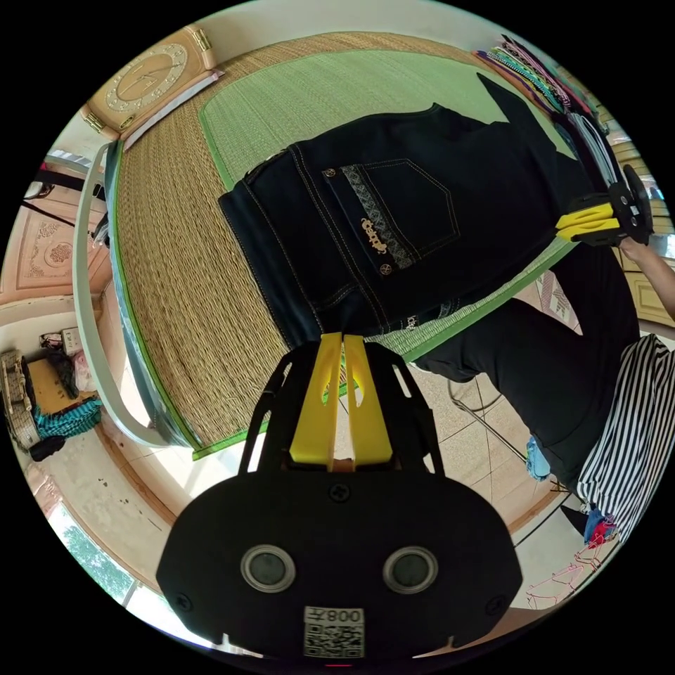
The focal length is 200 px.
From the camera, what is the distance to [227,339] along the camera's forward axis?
31.1 cm

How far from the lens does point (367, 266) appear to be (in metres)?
0.258

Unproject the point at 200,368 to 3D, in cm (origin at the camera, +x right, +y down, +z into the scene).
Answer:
(-26.6, 4.9, 31.5)

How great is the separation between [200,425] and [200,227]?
0.392 m

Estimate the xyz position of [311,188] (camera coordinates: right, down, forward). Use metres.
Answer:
(-0.044, -0.224, 0.234)

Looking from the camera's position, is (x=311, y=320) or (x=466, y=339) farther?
(x=466, y=339)

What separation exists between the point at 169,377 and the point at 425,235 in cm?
53.5

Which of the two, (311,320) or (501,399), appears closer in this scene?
(311,320)

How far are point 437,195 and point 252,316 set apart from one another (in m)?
0.360

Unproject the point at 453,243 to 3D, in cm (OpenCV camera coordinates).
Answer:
(17.1, -15.3, 25.6)

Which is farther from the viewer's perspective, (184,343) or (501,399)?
(501,399)

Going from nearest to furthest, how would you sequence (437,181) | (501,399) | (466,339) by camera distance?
(437,181), (466,339), (501,399)

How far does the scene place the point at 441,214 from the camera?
24.7 centimetres

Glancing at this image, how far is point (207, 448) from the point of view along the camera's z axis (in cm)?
32.9

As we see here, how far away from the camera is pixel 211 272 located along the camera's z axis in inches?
11.59

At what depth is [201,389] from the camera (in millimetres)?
319

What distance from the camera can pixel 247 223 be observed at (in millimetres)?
237

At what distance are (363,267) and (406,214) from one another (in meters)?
0.105

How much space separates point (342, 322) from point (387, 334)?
8.7 cm

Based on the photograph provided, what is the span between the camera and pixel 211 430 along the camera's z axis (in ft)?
1.074

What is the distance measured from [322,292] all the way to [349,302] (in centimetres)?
3.9

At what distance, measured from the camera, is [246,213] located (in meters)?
0.232

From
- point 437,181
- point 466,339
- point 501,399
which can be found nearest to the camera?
point 437,181
